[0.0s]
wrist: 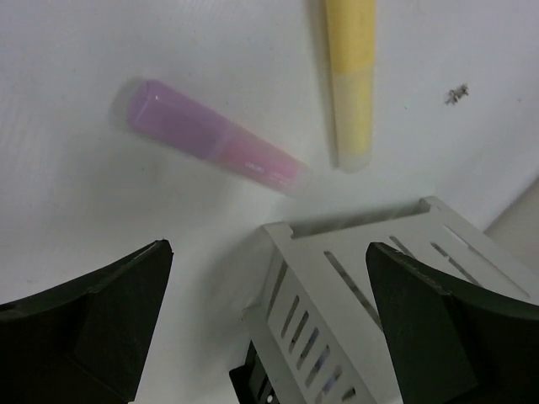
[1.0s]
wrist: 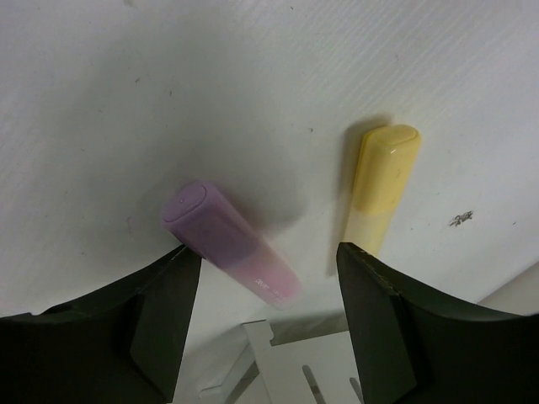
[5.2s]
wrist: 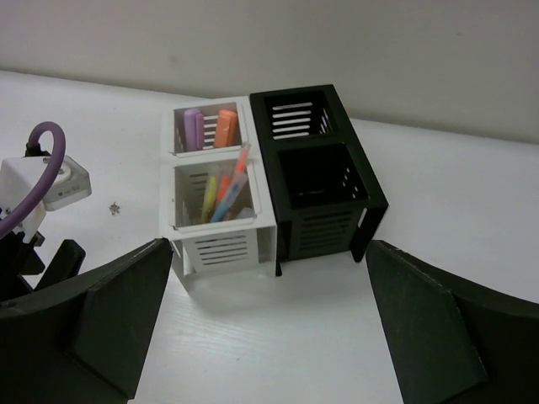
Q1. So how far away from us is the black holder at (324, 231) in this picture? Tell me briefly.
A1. Depth: 0.348 metres.

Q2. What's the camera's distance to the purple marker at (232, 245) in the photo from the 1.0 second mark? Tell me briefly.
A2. 0.133 metres from the camera.

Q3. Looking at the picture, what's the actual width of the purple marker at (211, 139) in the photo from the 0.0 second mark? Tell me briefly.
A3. Close to 0.025 metres.

